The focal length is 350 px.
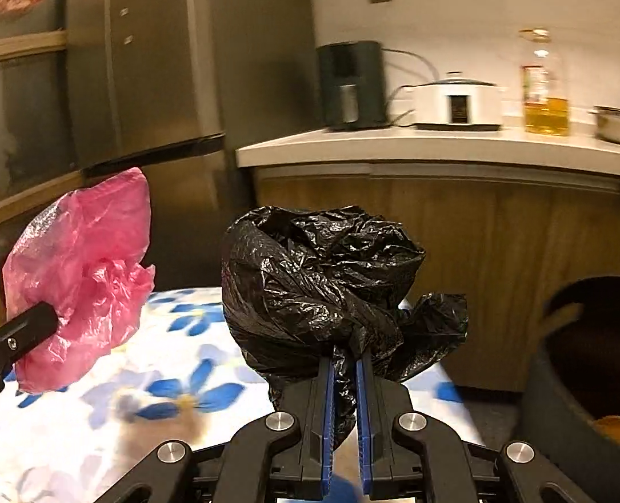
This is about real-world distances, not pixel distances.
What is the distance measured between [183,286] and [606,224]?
1148 millimetres

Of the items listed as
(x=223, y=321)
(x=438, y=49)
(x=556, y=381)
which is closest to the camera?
(x=556, y=381)

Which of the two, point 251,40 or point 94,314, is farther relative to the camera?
point 251,40

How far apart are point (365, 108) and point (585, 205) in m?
0.691

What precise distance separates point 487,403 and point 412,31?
51.51 inches

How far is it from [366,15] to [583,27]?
2.700 feet

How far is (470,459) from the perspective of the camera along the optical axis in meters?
0.063

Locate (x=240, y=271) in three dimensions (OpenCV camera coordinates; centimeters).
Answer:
(-2.6, 0.7, 13.0)

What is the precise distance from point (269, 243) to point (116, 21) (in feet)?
3.545

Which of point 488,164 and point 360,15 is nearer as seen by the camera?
point 488,164

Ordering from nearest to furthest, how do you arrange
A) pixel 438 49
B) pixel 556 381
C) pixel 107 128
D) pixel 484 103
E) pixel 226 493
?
1. pixel 226 493
2. pixel 556 381
3. pixel 484 103
4. pixel 107 128
5. pixel 438 49

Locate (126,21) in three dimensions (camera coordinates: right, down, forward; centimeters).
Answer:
(-54.3, -66.1, 73.1)

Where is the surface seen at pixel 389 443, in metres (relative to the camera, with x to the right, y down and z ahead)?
(0.017, 0.044, 0.069)

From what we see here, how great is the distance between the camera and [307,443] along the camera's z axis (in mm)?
71

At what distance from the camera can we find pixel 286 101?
1080mm

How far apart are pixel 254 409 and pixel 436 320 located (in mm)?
189

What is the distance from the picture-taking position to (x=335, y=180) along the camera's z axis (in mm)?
820

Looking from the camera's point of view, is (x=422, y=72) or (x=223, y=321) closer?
(x=223, y=321)

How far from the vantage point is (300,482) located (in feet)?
0.202

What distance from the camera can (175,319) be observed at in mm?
425

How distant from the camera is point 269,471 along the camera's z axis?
0.063 meters

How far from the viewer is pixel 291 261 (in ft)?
0.414

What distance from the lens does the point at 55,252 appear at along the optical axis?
151 millimetres
